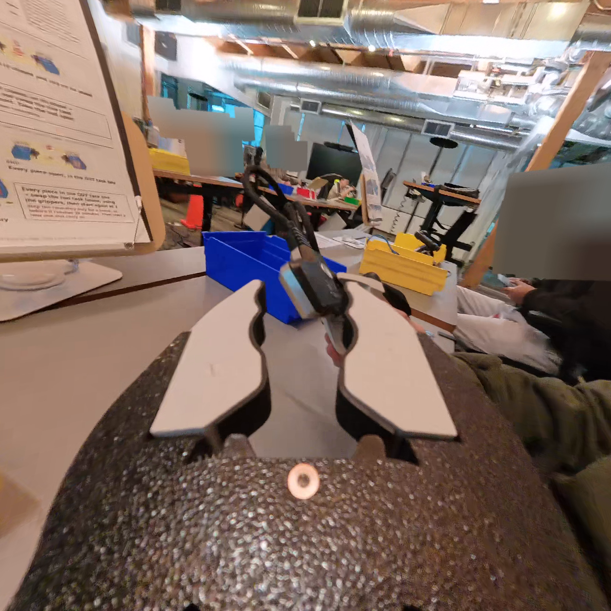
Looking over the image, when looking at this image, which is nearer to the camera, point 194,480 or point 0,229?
point 194,480

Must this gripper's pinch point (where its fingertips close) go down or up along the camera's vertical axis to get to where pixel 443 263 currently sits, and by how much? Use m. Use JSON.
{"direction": "up", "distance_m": 0.251}

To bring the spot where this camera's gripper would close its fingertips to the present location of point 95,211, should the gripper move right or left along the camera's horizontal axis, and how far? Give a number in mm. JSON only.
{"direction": "left", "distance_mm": 316}

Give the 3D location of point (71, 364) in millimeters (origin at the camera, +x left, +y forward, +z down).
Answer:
(285, 312, 72)

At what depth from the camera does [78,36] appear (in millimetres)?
385

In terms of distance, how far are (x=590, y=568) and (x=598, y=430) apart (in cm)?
16.0

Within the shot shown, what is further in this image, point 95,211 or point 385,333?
point 95,211

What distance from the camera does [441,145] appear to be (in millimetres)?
3683

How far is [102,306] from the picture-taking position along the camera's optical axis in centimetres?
42.6

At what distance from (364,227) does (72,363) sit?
4.224ft

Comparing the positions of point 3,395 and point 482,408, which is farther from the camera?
point 3,395

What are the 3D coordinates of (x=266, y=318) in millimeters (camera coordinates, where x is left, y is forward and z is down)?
(79, 525, 26)

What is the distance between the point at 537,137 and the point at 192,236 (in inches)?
217.85

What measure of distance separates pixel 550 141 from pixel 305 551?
14.276ft

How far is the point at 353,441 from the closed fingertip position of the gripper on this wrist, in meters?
0.256

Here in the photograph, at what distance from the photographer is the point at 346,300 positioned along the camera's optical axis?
0.118m

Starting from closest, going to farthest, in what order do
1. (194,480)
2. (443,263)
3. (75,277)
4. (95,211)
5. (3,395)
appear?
(194,480) → (3,395) → (95,211) → (75,277) → (443,263)

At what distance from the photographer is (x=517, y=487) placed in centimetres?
5.2

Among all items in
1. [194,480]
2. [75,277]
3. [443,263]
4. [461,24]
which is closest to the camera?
[194,480]

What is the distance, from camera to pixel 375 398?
0.069m

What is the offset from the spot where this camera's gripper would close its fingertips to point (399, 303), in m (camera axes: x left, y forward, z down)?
(-0.099, 0.125, 0.008)

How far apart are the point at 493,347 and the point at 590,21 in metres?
3.471

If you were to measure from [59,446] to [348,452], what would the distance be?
0.286 metres

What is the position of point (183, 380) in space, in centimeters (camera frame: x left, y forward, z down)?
(3.5, 7.4, 2.2)

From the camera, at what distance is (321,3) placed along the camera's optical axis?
2.970 m

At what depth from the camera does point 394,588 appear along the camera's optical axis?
0.038 m

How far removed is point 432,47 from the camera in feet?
9.516
